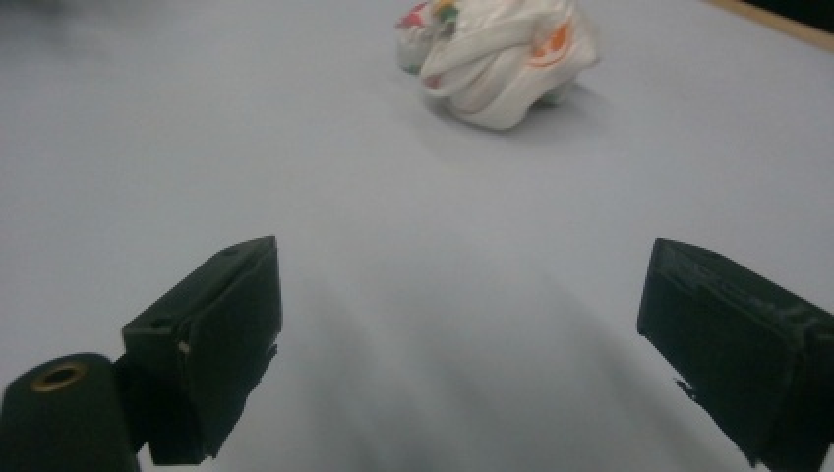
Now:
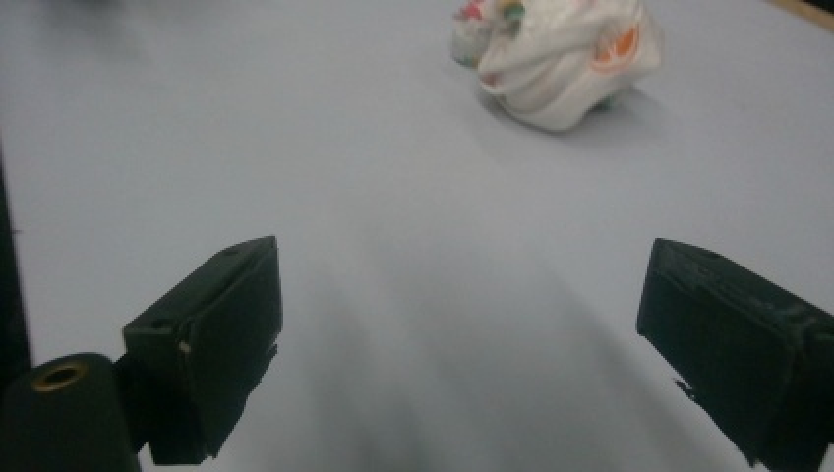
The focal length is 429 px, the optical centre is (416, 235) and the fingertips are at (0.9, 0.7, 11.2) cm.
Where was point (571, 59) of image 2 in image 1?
[508, 57]
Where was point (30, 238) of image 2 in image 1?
out of view
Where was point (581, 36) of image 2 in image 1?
[515, 34]
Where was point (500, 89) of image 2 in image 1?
[442, 91]
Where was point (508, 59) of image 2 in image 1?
[446, 60]
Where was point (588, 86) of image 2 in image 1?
[528, 82]
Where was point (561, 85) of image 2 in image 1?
[501, 83]
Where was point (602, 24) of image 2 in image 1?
[535, 21]
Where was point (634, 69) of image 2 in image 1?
[571, 64]
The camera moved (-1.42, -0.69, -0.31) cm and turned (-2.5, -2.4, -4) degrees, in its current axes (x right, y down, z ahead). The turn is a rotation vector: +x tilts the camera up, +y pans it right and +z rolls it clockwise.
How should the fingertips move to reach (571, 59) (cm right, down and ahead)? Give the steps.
Same point in image 1: (508, 57)
Lens distortion: small
With the camera's turn undone = (508, 57) rotated by (2.5, 2.4, 4) degrees = (542, 40)
Disparity in x = 542 - 571 = -29 px
Pixels from centre = 542 - 416 = 126 px
Depth = (focal length * move right - pixels from centre * move ahead) / disparity = (429 * (-1.42) - 126 * (-0.31)) / (-29) = (-609.18 - (-39.06)) / (-29) = -570.12 / (-29) = 19.7 cm
Right of the camera = (x - centre x) * depth / focal length = (571 - 416) * 19.7 / 429 = 7.1 cm
Down from the camera = (y - centre y) * depth / focal length = (59 - 235) * 19.7 / 429 = -8.1 cm
Offset = (right, down, depth) - fingertips = (7.1, -8.1, 19.7) - (0.9, 0.7, 11.2) = (6.2, -8.8, 8.5) cm
Between the fingers? no
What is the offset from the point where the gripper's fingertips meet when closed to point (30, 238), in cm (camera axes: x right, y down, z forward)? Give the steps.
Same point in image 1: out of view, so can't triangulate
Estimated depth ≈ 16.4 cm
Right of the camera = (x - centre x) * depth / focal length = (30 - 416) * 16.4 / 429 = -14.8 cm
Down from the camera = (y - centre y) * depth / focal length = (238 - 235) * 16.4 / 429 = 0.1 cm
Offset = (right, down, depth) - fingertips = (-14.8, 0.1, 16.4) - (0.9, 0.7, 11.2) = (-15.7, -0.6, 5.2) cm
Between the fingers? no
